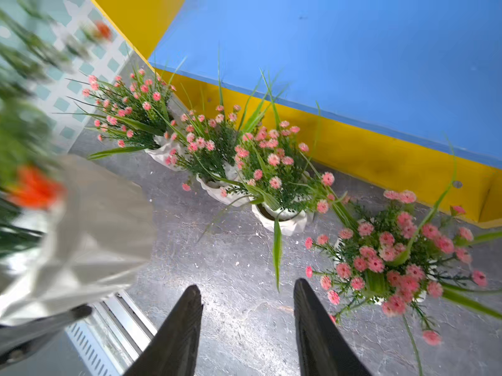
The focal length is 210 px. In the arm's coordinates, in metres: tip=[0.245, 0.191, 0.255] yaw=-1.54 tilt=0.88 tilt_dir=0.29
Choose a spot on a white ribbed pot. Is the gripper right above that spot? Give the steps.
White ribbed pot: pixel (294, 221)
Where the gripper would land: (278, 287)
Offset right in the picture ≈ 0.015 m
Offset up in the picture ≈ 0.067 m
Picture right, in the arm's axes = (cos(yaw), sin(yaw)) = (cos(-1.54), sin(-1.54)) = (0.031, -1.000)
Picture up, in the arm's axes = (-sin(yaw), cos(yaw)) = (1.000, 0.031)
Move = offset right × picture right + offset up × picture up = 0.015 × (0.031, -1.000) + 0.067 × (1.000, 0.031) = (0.067, -0.013) m
Goal = tip + move = (0.245, 0.191) + (0.067, -0.013) = (0.312, 0.178) m
Length of the move = √(0.067² + (-0.013)²) = 0.068 m
Lined up (within 0.02 m)? 0.068 ≥ 0.02, so no
